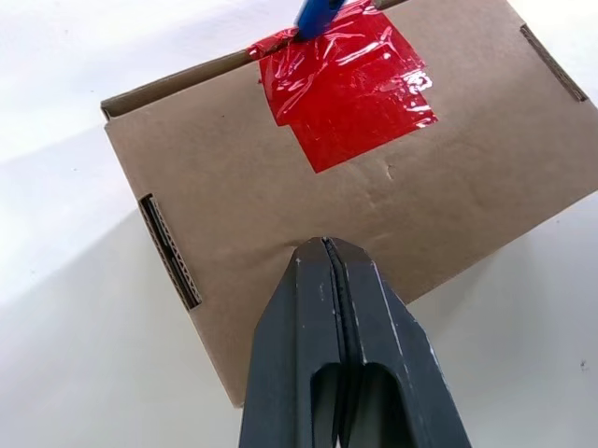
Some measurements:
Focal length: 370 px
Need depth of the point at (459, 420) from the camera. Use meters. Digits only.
0.054

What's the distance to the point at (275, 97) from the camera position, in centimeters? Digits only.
11.2

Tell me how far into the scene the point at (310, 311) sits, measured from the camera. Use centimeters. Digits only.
6.5

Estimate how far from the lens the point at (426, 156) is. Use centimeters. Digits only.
11.0

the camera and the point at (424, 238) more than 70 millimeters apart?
Yep.

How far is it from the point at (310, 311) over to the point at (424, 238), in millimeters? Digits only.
51

